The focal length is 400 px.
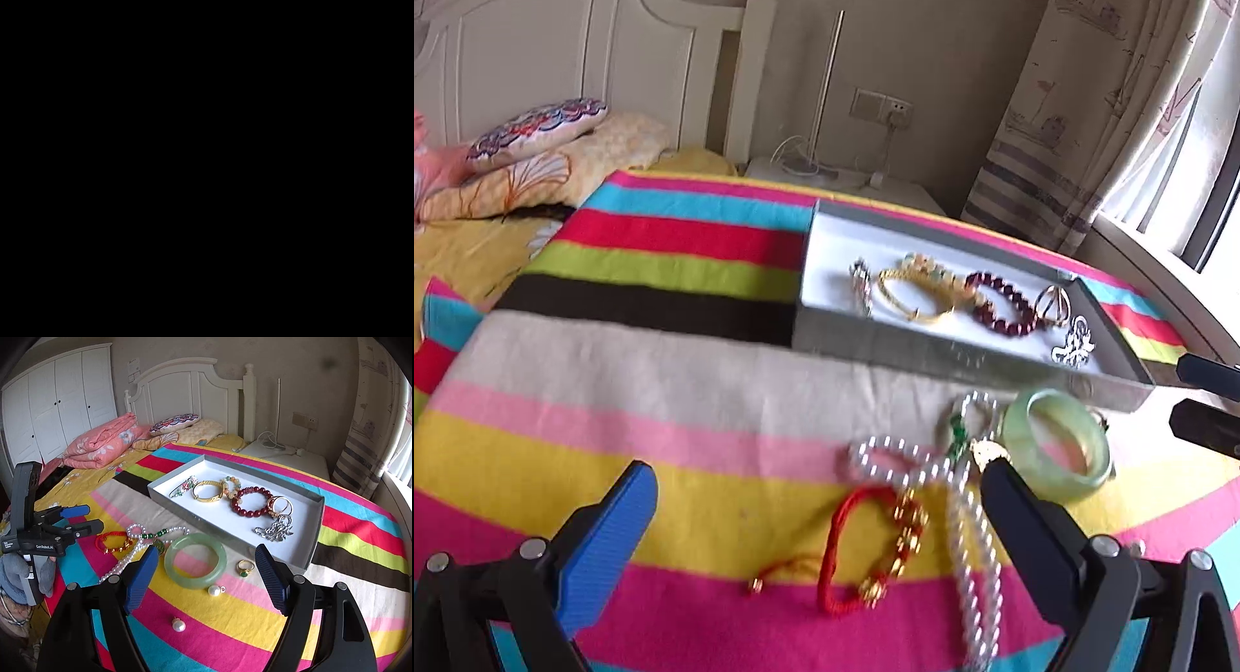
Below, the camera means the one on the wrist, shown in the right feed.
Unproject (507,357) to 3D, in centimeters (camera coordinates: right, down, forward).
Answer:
(-18.4, 1.0, 17.5)

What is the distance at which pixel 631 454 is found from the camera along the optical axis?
0.156 m

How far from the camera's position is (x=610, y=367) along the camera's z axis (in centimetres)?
19.1

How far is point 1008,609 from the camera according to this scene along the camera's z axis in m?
0.132

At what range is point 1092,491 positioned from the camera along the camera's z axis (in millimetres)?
177

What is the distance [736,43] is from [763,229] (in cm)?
86.7

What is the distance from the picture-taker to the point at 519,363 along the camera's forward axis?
0.571 ft

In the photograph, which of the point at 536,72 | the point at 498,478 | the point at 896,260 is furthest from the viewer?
the point at 536,72

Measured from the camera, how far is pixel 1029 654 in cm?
11.5

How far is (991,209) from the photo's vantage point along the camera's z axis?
88.7 centimetres

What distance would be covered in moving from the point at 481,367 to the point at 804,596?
0.211m

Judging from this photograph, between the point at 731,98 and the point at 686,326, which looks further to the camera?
the point at 731,98

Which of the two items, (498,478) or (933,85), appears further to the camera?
(933,85)

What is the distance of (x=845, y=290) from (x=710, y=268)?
101 mm

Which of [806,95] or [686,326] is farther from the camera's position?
[806,95]

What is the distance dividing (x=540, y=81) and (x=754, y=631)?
1382 mm

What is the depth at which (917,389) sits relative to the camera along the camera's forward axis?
23.0cm

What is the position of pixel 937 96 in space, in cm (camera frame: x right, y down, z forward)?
(32.7, -71.1, 99.4)

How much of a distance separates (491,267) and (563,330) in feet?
1.659

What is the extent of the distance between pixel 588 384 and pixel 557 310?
74 mm

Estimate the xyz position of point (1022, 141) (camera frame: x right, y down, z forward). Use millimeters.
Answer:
(468, -469, 787)

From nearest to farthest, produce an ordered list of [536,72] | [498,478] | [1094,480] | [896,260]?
[498,478] < [1094,480] < [896,260] < [536,72]

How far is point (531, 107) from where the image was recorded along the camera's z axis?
2.689ft
